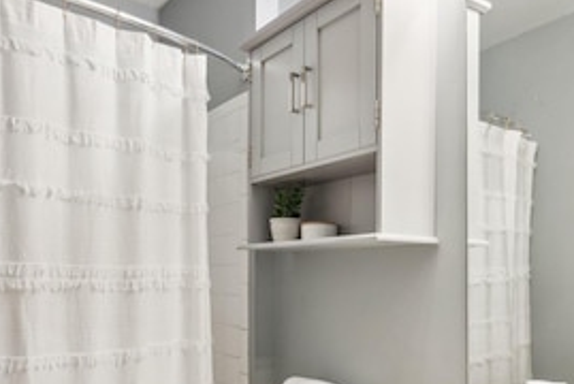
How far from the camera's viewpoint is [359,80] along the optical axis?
1375mm

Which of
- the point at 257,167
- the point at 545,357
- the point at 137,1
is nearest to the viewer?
the point at 545,357

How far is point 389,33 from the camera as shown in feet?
4.41

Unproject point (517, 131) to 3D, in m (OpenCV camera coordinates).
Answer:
(0.51, -0.12, 1.25)

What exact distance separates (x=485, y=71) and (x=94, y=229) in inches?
42.1

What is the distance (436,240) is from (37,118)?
1.07 m

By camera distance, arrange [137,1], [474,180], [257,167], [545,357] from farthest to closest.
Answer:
[137,1] → [257,167] → [474,180] → [545,357]

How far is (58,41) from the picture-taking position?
1.48 m

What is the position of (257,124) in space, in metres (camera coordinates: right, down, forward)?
(-0.10, -0.20, 1.74)

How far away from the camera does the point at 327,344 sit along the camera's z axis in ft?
5.38

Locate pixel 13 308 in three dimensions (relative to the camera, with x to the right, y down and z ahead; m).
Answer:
(-0.70, 0.30, 1.29)

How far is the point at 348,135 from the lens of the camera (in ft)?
4.52

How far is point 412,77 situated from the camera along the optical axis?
54.6 inches

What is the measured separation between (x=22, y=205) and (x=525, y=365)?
1.27 metres

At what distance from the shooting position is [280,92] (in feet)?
5.38

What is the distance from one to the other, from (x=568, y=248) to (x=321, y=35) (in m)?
0.83

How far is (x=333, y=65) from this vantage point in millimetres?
1462

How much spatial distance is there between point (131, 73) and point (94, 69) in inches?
4.3

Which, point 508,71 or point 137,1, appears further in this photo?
point 137,1

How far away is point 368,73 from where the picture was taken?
1351mm

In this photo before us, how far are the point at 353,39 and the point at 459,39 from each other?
0.85 feet

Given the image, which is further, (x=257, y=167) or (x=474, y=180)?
(x=257, y=167)

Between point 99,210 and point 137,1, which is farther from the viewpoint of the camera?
point 137,1
